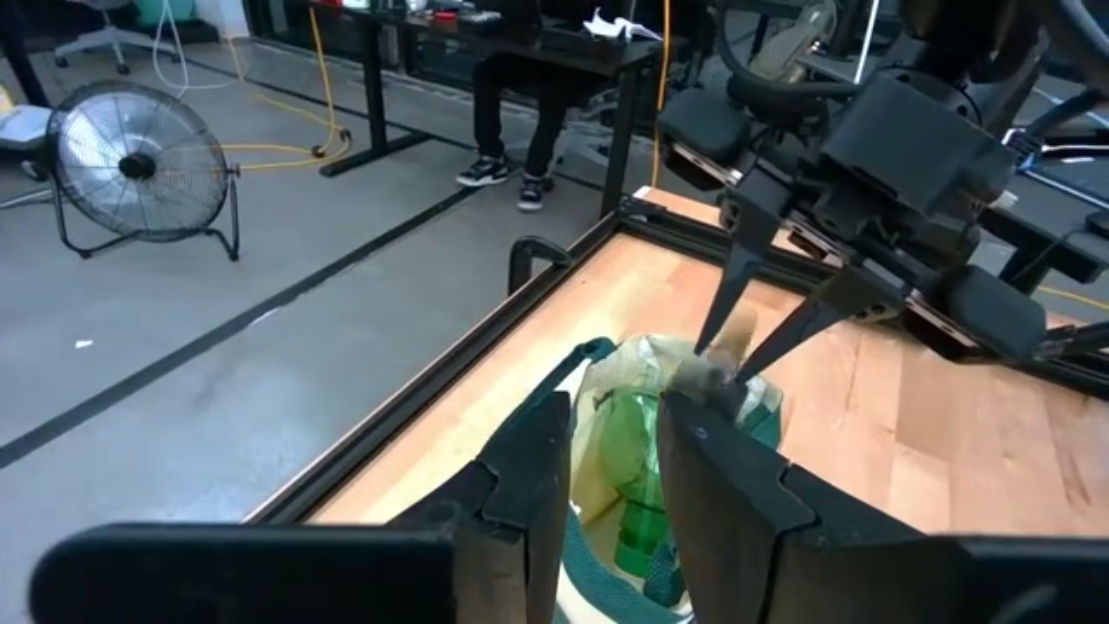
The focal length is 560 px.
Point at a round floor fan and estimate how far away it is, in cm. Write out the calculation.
Pixel: (144, 175)
Edge pixels: (141, 239), (144, 87)
Span in the image = sqrt((144 - 141)**2 + (239 - 87)**2) = 152 px
Actual span ~ 53.7 cm
Distance = focal length * actual span / span in the image = 560 * 53.7 / 152 = 197.8 cm
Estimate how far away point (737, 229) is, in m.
0.27
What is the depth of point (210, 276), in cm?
208.5
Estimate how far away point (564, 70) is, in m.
2.41
